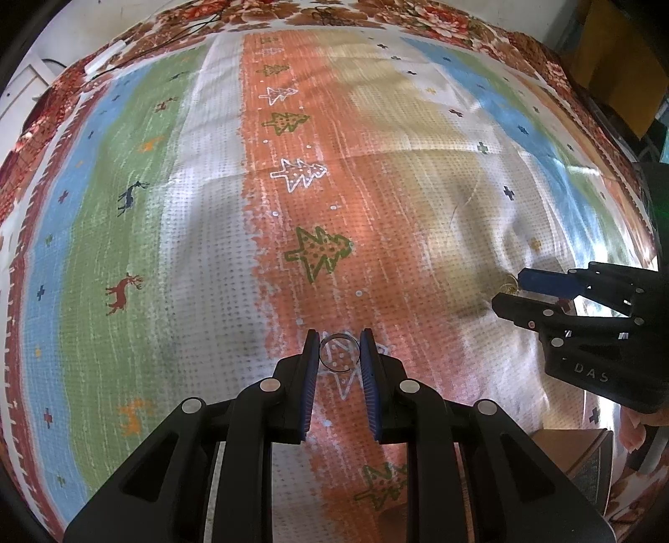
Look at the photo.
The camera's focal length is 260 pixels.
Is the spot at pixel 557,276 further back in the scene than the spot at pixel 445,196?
No
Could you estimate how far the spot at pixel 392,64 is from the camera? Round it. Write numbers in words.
Twenty-eight centimetres
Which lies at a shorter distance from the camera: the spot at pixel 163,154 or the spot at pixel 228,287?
The spot at pixel 228,287
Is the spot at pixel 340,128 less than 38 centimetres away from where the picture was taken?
Yes
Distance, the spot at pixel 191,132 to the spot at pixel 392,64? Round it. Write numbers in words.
Twenty-nine centimetres
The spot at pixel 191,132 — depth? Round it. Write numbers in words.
Nineteen centimetres
